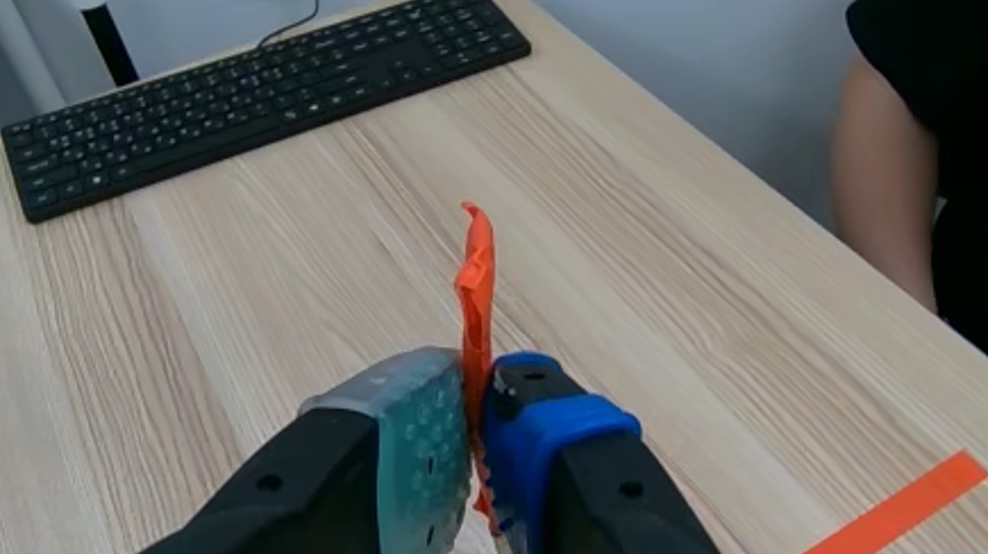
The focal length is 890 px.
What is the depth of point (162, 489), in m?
0.498
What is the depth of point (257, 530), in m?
0.079
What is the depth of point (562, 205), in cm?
63.8
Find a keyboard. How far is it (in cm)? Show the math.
Location: (103, 148)
Edge pixels: (14, 177), (503, 14)
Span in pixels = sqrt((503 - 14)^2 + (177 - 14)^2) = 515 px
Real span ≈ 41.5 cm
Distance from the camera = focal length * real span / span in pixels = 890 * 41.5 / 515 = 71.7 cm
